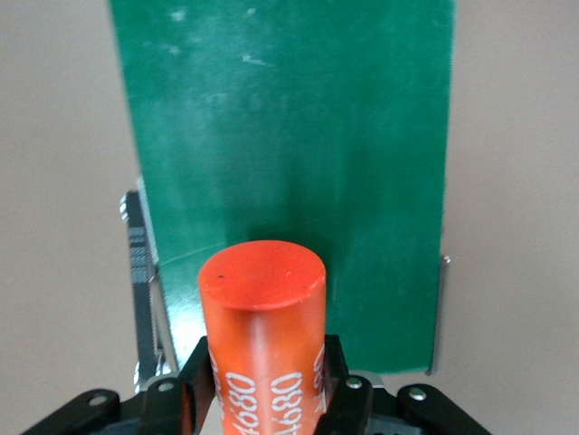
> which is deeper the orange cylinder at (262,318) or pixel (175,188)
pixel (175,188)
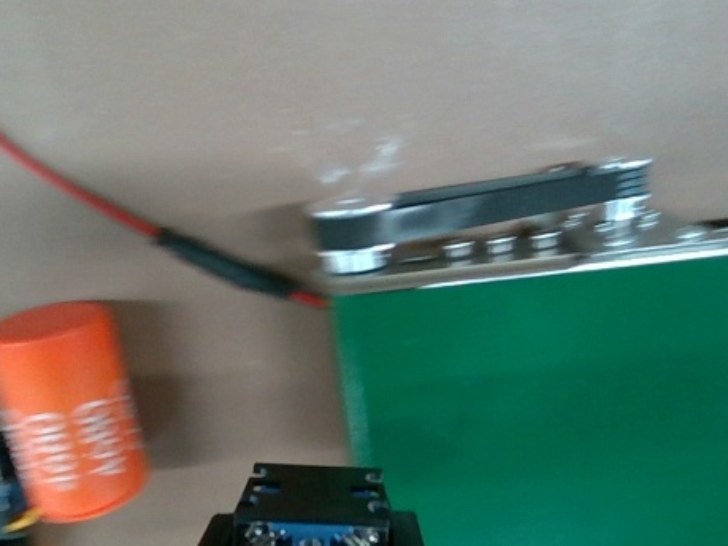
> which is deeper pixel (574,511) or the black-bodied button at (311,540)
pixel (574,511)
